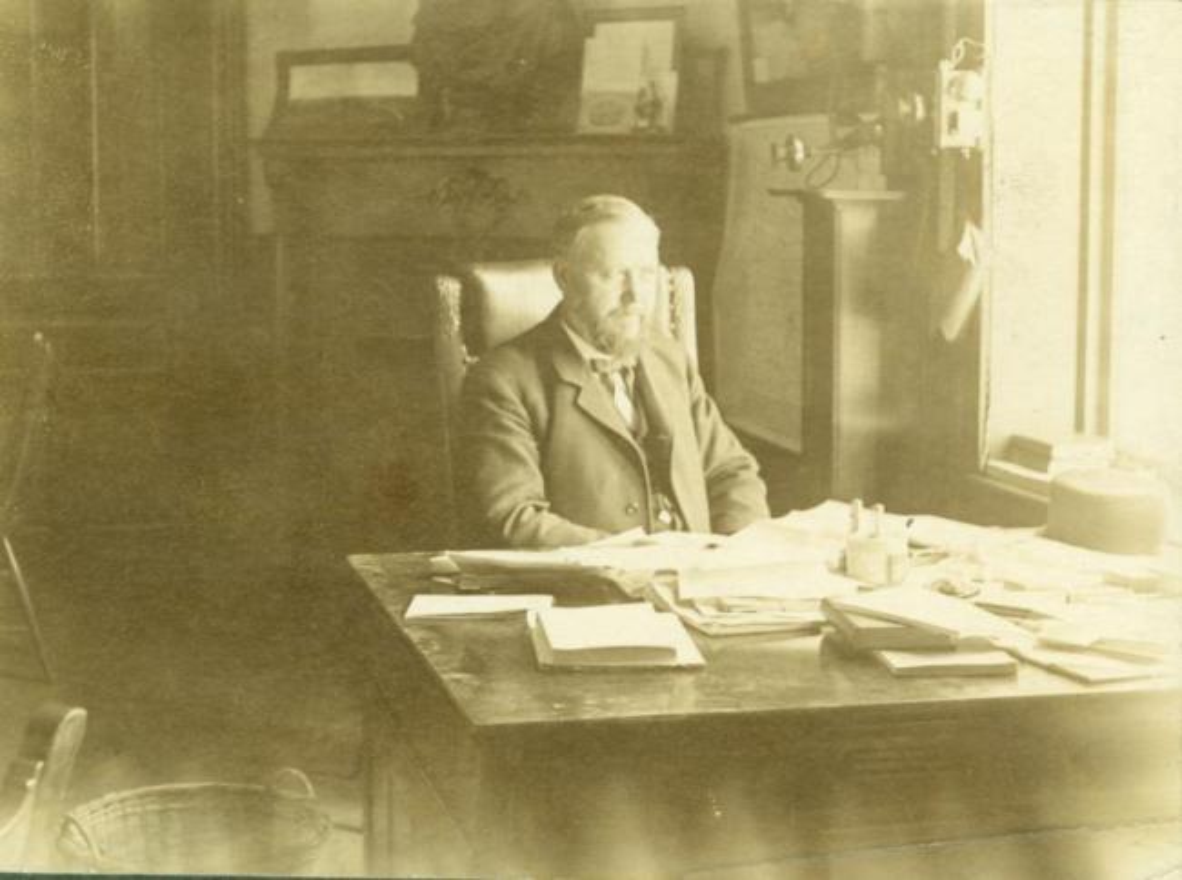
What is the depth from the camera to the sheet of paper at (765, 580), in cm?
203.5
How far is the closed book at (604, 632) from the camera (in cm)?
176.4
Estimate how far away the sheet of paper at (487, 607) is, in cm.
200.0
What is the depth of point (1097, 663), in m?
1.753
